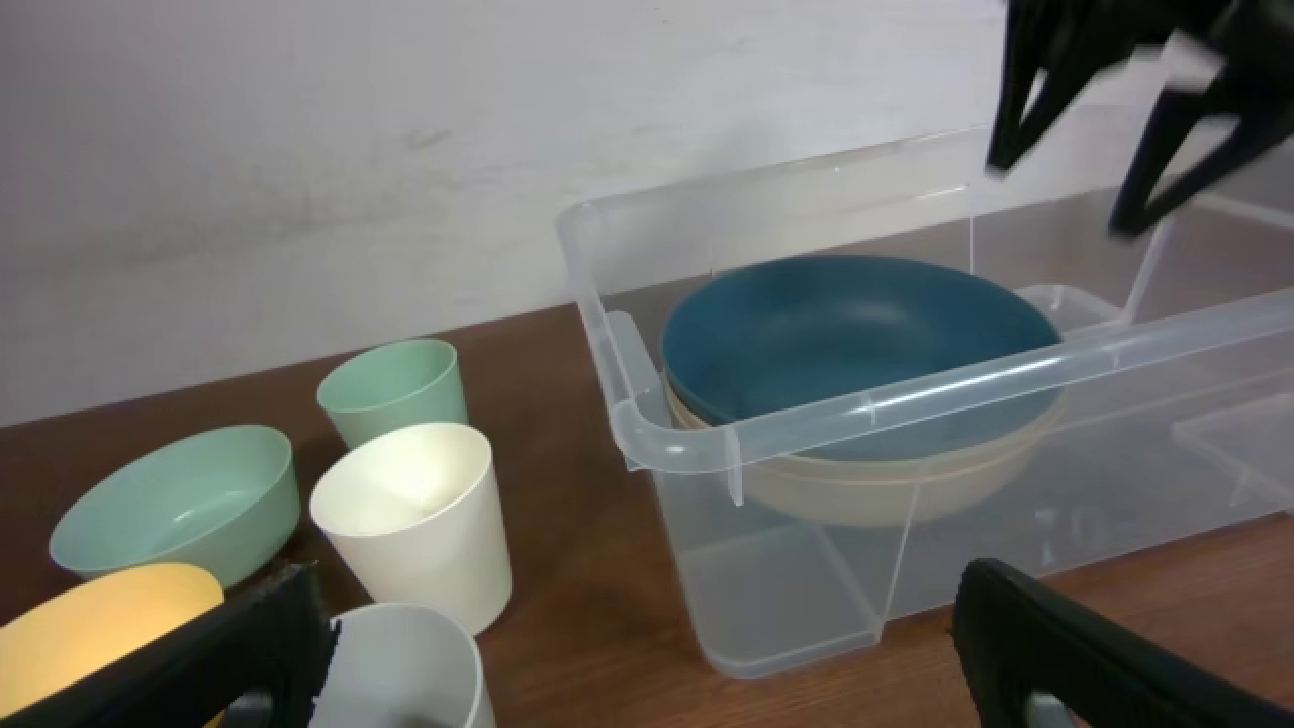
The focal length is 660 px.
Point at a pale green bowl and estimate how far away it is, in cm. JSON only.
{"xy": [199, 506], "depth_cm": 41.5}
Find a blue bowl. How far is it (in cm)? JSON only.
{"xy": [819, 326], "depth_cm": 42.7}
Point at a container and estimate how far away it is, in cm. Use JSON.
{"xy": [1161, 464], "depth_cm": 25.8}
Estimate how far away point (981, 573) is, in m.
0.09
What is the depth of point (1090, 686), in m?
0.07
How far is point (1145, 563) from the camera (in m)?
0.29
